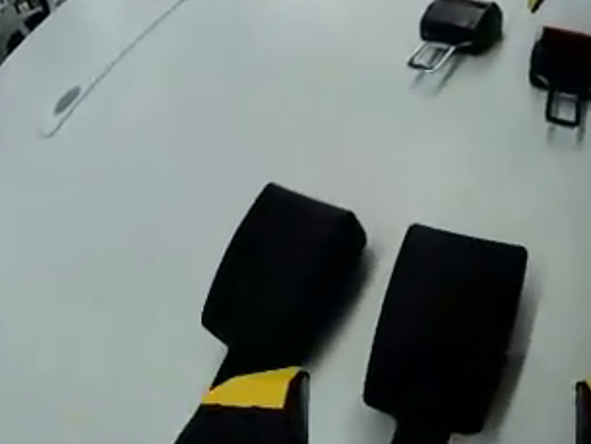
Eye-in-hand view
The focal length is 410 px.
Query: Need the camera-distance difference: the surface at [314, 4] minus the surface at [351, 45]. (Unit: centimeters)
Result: approximately 5.0 cm
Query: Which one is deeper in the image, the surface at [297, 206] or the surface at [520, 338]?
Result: the surface at [297, 206]
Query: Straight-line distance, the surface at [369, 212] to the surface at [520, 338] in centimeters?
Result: approximately 9.6 cm
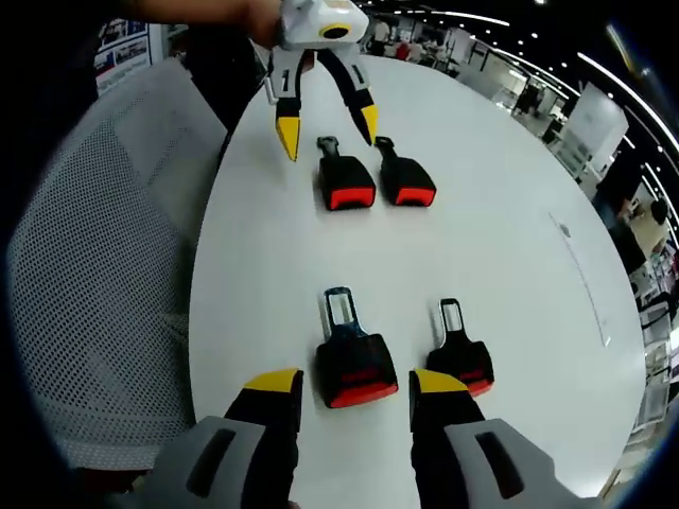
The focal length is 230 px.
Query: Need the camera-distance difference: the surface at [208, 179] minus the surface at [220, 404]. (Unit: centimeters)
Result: approximately 13.4 cm
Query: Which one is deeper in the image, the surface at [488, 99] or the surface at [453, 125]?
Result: the surface at [488, 99]
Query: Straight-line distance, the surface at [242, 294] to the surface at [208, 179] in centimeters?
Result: approximately 20.1 cm
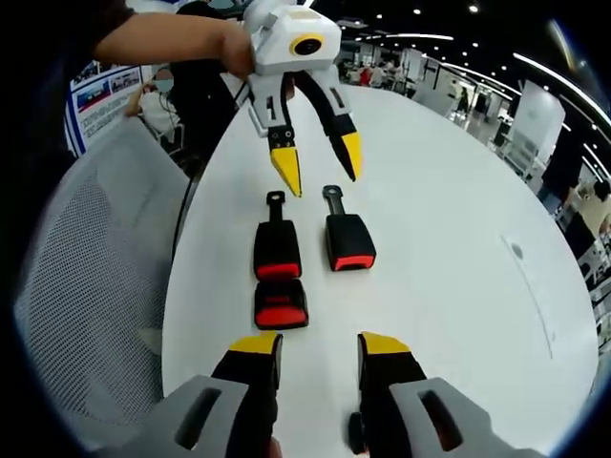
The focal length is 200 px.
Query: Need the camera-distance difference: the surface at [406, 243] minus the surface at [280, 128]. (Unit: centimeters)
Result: approximately 9.6 cm
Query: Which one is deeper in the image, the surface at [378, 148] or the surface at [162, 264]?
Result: the surface at [378, 148]
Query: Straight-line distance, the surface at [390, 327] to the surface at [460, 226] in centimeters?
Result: approximately 23.8 cm
